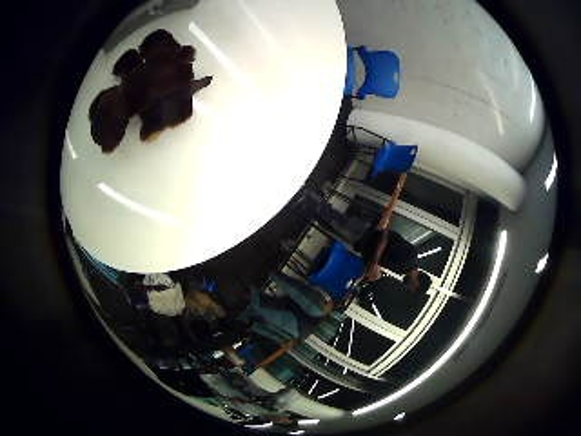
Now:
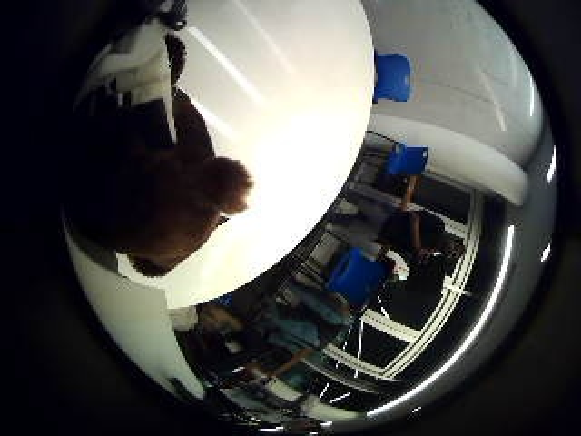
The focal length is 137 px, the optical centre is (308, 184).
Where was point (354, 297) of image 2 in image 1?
[335, 290]
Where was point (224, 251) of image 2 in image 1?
[185, 225]
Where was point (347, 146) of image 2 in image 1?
[309, 139]
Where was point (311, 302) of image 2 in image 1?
[293, 293]
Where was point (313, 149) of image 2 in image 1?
[264, 142]
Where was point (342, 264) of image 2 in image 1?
[324, 257]
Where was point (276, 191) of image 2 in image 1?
[228, 178]
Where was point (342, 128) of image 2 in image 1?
[299, 122]
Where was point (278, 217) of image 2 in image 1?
[233, 200]
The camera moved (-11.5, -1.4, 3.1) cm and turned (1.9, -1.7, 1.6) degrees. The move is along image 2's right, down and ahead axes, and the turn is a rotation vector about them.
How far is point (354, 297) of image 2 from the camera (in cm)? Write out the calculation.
Same point in image 1: (335, 290)
Lens distortion: too large to triangulate
Estimated depth ≈ 96.5 cm
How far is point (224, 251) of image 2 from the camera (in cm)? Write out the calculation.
Same point in image 1: (185, 225)
Lens distortion: too large to triangulate
Estimated depth ≈ 20.7 cm
